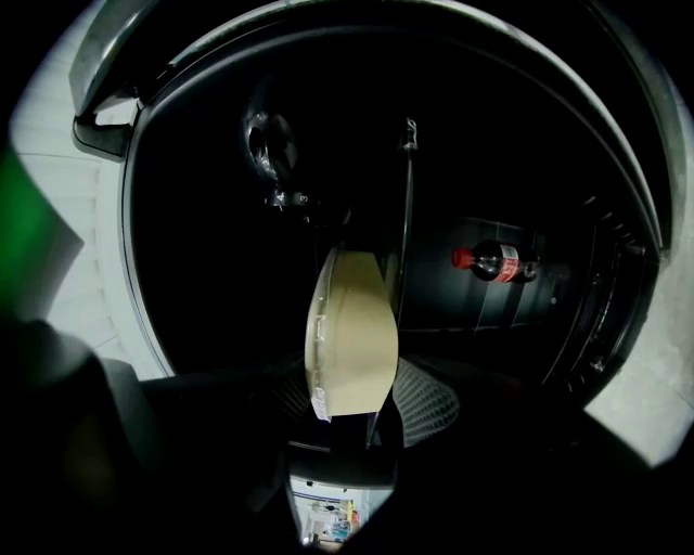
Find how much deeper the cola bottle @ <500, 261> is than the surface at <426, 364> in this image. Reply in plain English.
From the viewpoint, the cola bottle @ <500, 261> is farther than the surface at <426, 364> by approximately 10.5 centimetres.
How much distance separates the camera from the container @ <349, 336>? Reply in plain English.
The container @ <349, 336> is at a depth of 8.2 centimetres.
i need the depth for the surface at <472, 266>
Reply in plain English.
The surface at <472, 266> has a depth from the camera of 19.5 centimetres.
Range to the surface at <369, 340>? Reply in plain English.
The surface at <369, 340> lies at roughly 8.2 centimetres from the camera.
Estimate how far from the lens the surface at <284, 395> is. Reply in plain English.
From the look of it, the surface at <284, 395> is 6.2 centimetres from the camera.
